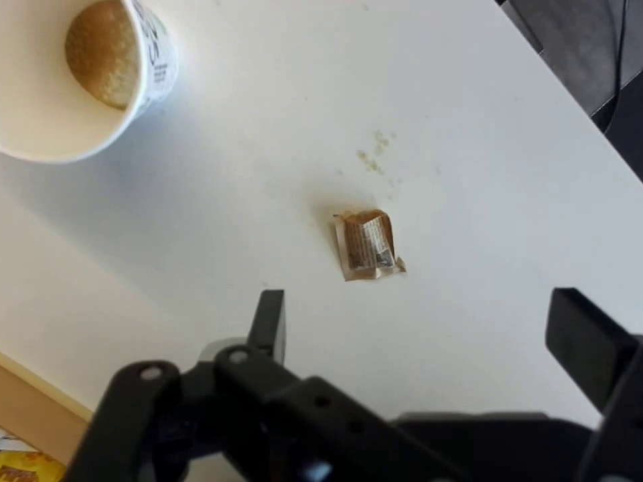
Depth of the surface at (x=492, y=53) from the viewer? Give it in metres.
Around 0.302 m.
What's the depth of the surface at (x=488, y=286) in this frame? Give it in metres.
Close to 0.354 m.
Estimate how far from the lens the surface at (x=295, y=283) is. Give it in metres.
About 0.351 m.
What's the z-distance of the surface at (x=439, y=128) from the camera? Give it in metres.
0.317 m or so.
Any idea how far the surface at (x=459, y=237) is from the surface at (x=488, y=286)? Give it in metres.
That's roughly 0.045 m.
If you measured straight from the surface at (x=295, y=283) to the surface at (x=411, y=354) with a ruler, what would you get? Give it in metres.
Roughly 0.105 m.
